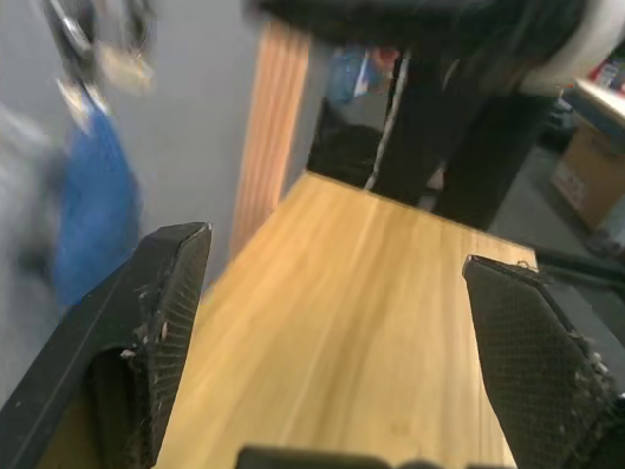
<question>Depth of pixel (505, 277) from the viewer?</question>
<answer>8.9 cm</answer>
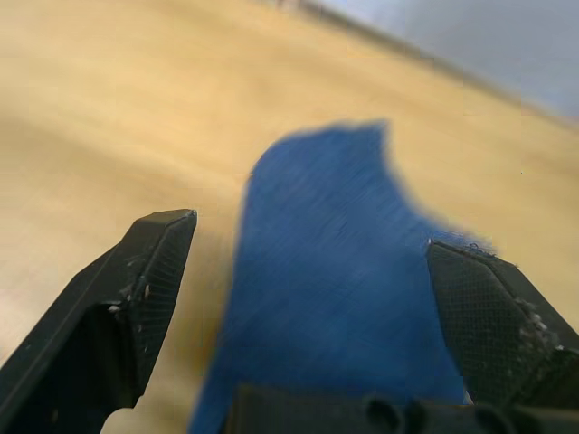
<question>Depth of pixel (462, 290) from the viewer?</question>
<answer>8.5 cm</answer>
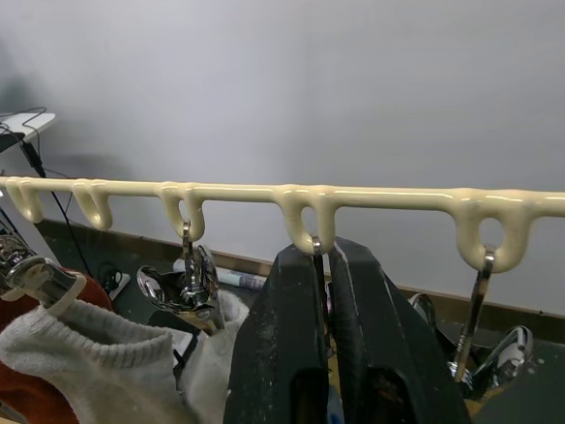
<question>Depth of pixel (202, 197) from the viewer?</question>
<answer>10.6 cm</answer>
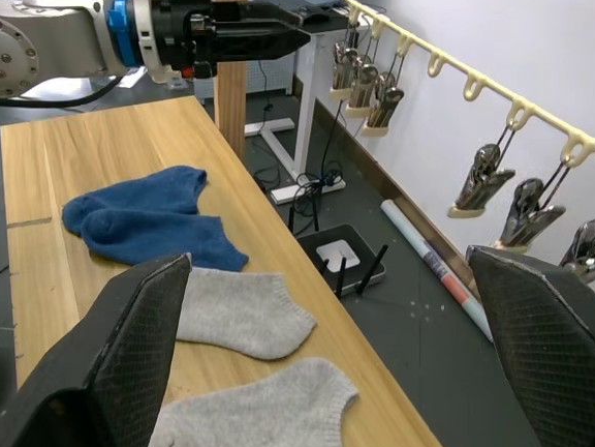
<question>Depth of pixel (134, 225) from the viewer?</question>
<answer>46.2 cm</answer>
